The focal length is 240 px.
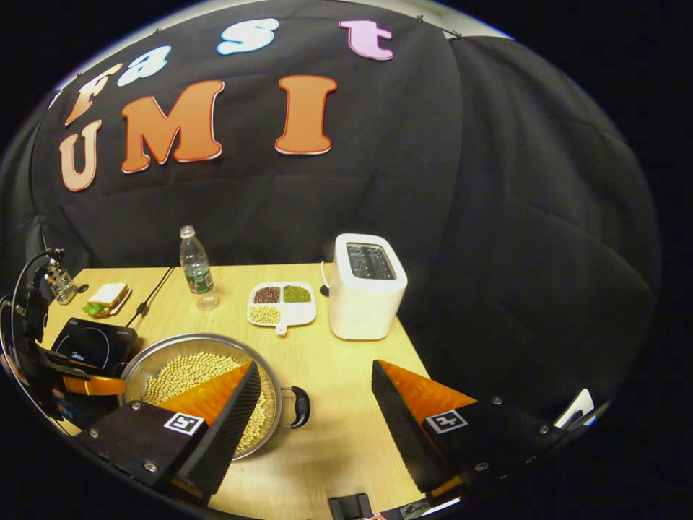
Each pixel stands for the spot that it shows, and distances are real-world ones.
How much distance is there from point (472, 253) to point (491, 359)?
431 millimetres

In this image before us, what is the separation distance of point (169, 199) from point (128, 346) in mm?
479

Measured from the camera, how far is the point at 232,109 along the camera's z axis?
1.384ft

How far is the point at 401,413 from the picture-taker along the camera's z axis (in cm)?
8.6

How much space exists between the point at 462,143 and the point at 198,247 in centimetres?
87.7

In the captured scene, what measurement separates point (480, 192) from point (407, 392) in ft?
2.50

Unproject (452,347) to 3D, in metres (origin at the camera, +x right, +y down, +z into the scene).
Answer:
(0.442, 0.387, 0.797)

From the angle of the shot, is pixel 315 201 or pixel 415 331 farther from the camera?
pixel 415 331

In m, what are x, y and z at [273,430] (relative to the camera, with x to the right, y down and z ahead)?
(-0.077, 0.231, 0.192)

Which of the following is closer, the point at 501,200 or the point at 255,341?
the point at 255,341

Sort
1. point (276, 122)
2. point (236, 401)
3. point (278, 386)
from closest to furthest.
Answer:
point (236, 401), point (278, 386), point (276, 122)

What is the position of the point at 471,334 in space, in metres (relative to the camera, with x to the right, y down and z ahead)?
(0.470, 0.299, 0.720)

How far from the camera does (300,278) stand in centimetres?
60.7

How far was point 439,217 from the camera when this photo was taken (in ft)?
2.54

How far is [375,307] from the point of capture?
37.8 cm

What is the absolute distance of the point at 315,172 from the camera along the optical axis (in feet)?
1.98

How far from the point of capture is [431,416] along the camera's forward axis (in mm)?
76

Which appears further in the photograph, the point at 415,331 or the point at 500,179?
the point at 415,331

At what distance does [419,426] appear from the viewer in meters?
0.07

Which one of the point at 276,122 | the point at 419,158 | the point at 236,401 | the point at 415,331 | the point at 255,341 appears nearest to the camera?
the point at 236,401

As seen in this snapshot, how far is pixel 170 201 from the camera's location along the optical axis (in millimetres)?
502

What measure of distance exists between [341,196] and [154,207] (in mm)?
579

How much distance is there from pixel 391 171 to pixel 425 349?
0.85m
